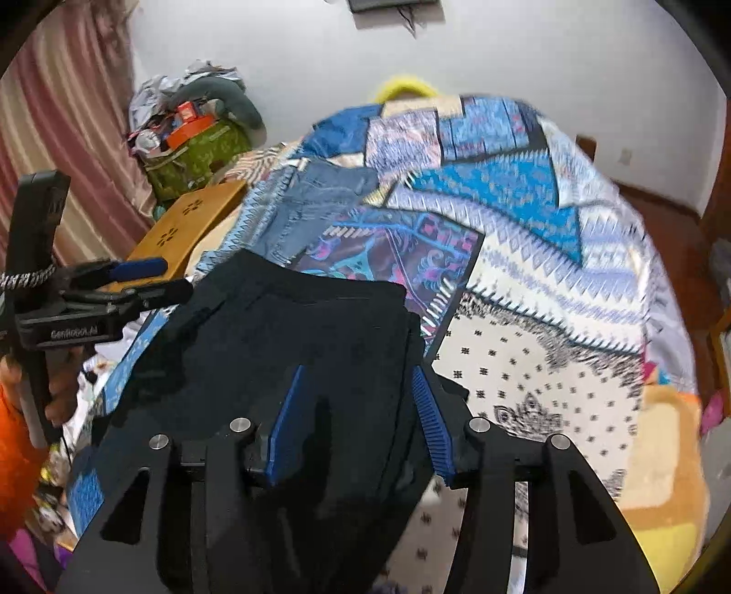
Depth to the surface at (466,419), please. 7.8 centimetres
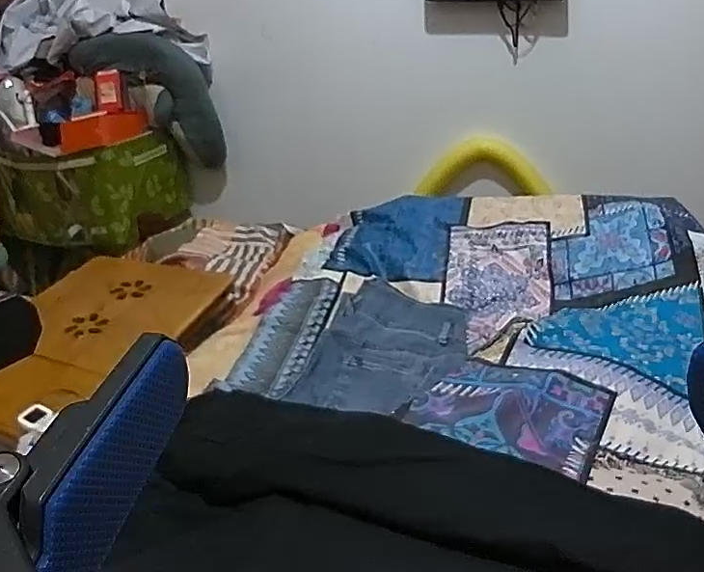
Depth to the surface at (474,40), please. 157.7 centimetres
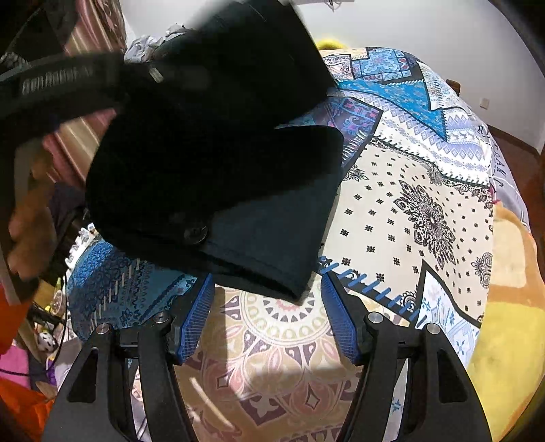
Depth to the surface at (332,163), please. 17.7 centimetres
